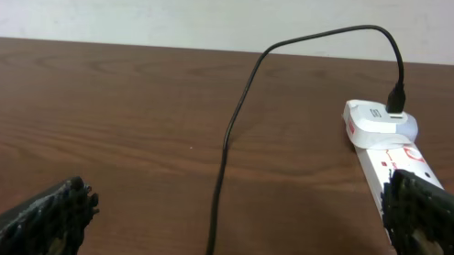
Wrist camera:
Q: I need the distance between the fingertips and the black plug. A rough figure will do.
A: 297 millimetres
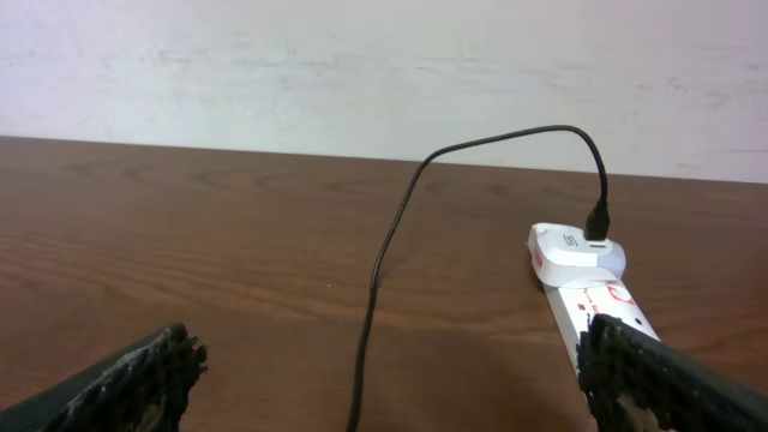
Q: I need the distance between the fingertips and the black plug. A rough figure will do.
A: 298 millimetres
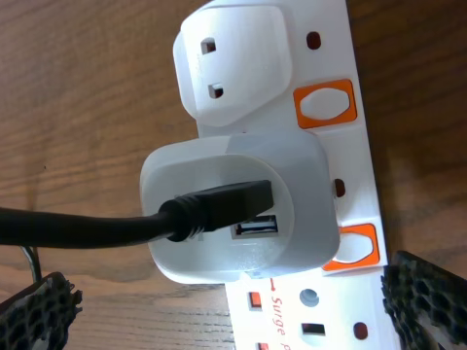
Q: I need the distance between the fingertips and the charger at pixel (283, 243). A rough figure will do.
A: 24 millimetres
